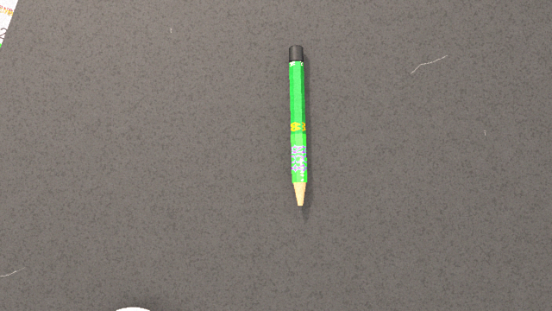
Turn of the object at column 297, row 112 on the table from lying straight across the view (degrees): 89
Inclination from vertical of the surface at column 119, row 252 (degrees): 90
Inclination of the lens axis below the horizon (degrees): 86
